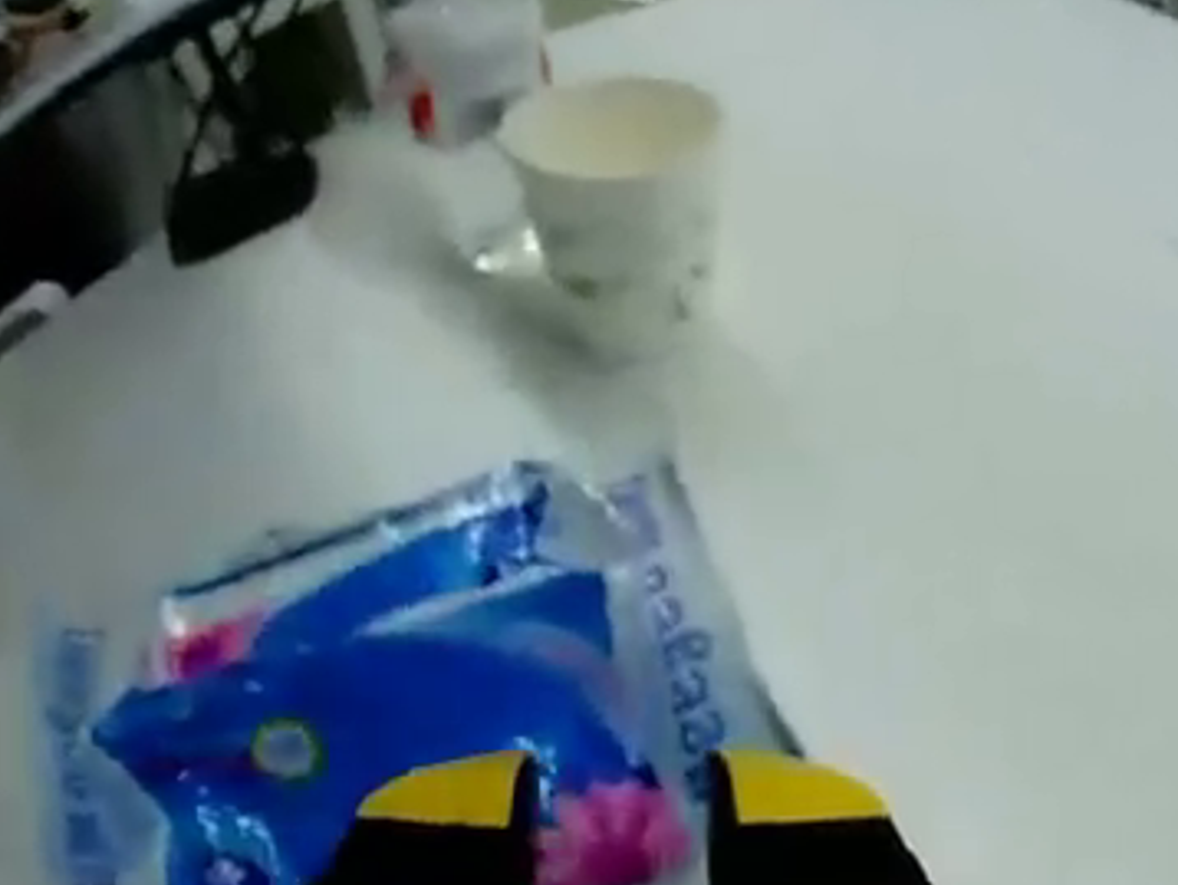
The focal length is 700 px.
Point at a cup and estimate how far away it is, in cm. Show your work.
Position in the image: (643, 231)
Edge pixels: (531, 220), (712, 220)
Size in the image = 712 − 531 = 181 px
Actual size ≈ 5.3 cm
Distance from the camera = focal length × actual size / size in the image = 700 × 5.3 / 181 = 20.5 cm
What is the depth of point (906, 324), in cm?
23.0
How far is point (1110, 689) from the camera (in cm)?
13.9
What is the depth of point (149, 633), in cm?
18.0
